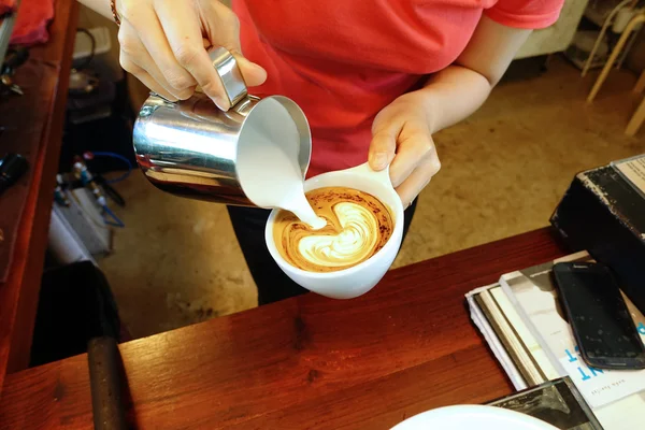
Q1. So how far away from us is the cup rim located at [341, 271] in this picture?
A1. 44.4 cm

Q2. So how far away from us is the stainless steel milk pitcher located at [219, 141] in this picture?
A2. 41.1 cm

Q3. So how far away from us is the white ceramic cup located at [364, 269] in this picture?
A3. 44.2 cm

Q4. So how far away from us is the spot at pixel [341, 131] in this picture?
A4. 61.9 cm

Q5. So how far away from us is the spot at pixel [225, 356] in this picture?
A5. 51.0 cm

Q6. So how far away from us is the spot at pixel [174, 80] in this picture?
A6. 40.0 cm

